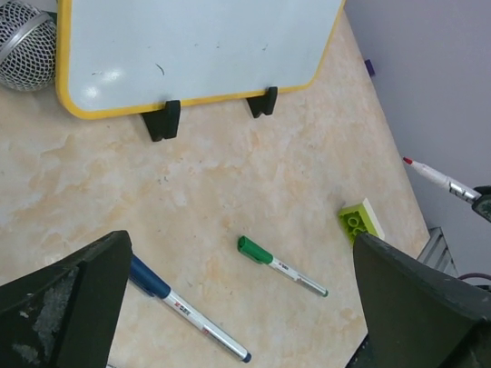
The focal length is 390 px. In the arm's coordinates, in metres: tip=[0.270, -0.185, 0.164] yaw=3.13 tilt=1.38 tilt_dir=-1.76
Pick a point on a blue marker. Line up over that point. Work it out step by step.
Blue marker: at (148, 281)
Spot straight below the gripper: (73, 296)
Error right in the picture ≈ 0.048 m
Error up in the picture ≈ 0.016 m
Picture right, in the arm's axes = (cos(yaw), sin(yaw)) = (cos(3.13), sin(3.13)) = (-1.000, 0.012)
Picture up, in the arm's axes = (-sin(yaw), cos(yaw)) = (-0.012, -1.000)
Move = error right · picture right + error up · picture up = 0.048 · (-1.000, 0.012) + 0.016 · (-0.012, -1.000) = (-0.048, -0.015) m
Goal = tip + move = (0.270, -0.185) + (-0.048, -0.015) = (0.222, -0.200) m
Length of the move = √((-0.048)² + (-0.015)²) = 0.050 m
Lined up before the move (within 0.02 m)? 0.050 ≥ 0.02, so no
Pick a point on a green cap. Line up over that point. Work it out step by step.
Green cap: at (250, 249)
Spot straight below the gripper: (73, 296)
Error right in the picture ≈ 0.153 m
Error up in the picture ≈ 0.063 m
Picture right, in the arm's axes = (cos(yaw), sin(yaw)) = (cos(3.13), sin(3.13)) = (-1.000, 0.012)
Picture up, in the arm's axes = (-sin(yaw), cos(yaw)) = (-0.012, -1.000)
Move = error right · picture right + error up · picture up = 0.153 · (-1.000, 0.012) + 0.063 · (-0.012, -1.000) = (-0.154, -0.061) m
Goal = tip + move = (0.270, -0.185) + (-0.154, -0.061) = (0.116, -0.246) m
Length of the move = √((-0.154)² + (-0.061)²) = 0.166 m
Lined up before the move (within 0.02 m)? 0.166 ≥ 0.02, so no
